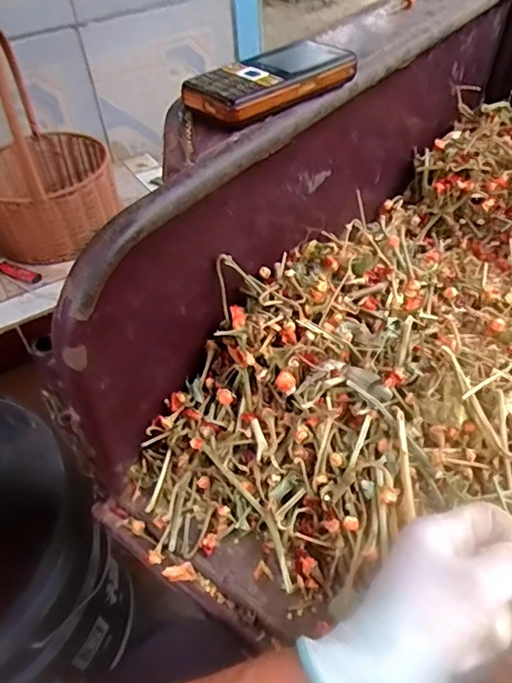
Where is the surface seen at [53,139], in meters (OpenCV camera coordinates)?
(-0.356, -0.353, 0.925)

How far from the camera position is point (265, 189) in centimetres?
41.8

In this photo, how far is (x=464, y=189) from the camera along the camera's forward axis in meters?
0.61

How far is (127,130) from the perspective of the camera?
3.615 ft

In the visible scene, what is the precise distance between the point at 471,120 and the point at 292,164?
1.188 feet

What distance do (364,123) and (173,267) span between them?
0.28 metres

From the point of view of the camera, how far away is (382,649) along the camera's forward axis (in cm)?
24.3

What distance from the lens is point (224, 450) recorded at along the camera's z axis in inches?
16.07

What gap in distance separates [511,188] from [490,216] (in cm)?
3.8

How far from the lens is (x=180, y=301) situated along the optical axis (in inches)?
15.44

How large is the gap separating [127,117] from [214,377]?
83.7 cm

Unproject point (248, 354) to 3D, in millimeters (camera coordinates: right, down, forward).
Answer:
(-6, 10, 404)

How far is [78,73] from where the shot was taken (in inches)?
36.85

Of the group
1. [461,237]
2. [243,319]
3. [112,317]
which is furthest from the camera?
[461,237]

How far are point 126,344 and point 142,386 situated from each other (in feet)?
0.17

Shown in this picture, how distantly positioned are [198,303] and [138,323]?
0.06 meters

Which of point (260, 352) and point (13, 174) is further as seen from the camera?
point (13, 174)

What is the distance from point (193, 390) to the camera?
1.429 feet

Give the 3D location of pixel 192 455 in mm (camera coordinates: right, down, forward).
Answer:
(-52, 92, 419)

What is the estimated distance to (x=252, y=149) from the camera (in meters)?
0.35

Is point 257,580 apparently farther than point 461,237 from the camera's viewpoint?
No

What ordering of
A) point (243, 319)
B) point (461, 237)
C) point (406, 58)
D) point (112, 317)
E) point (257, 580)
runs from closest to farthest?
point (112, 317)
point (257, 580)
point (243, 319)
point (406, 58)
point (461, 237)

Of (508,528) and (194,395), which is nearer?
(508,528)
